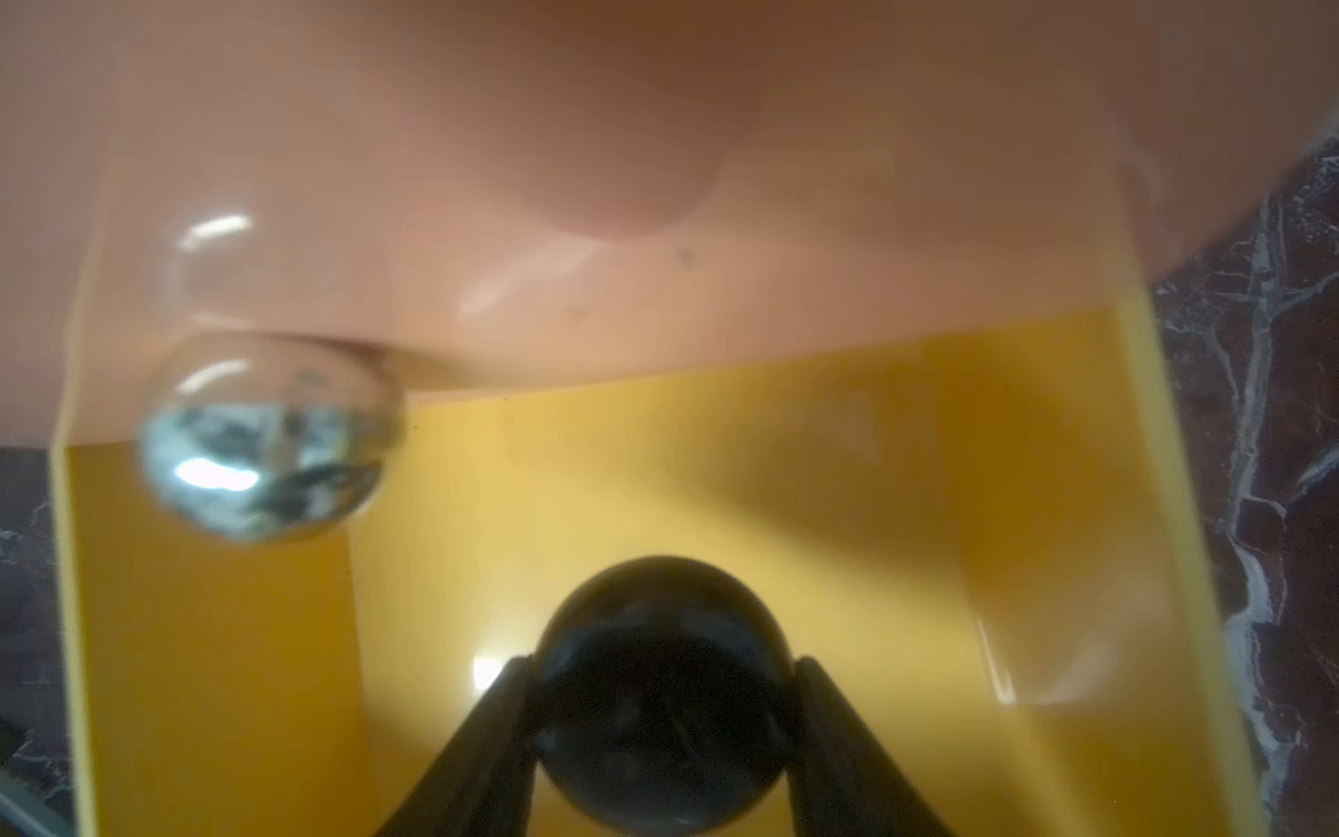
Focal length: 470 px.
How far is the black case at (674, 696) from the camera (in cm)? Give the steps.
Physical size ≈ 4.2 cm
Edges: (531, 700), (792, 693)
Size in pixels = √((792 − 531)² + (700 − 693)²) = 261 px
Depth = focal length × physical size / size in pixels = 470 × 4.2 / 261 = 7.6 cm
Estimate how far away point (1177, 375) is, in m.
0.218
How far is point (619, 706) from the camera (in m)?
0.074
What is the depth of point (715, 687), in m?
0.074
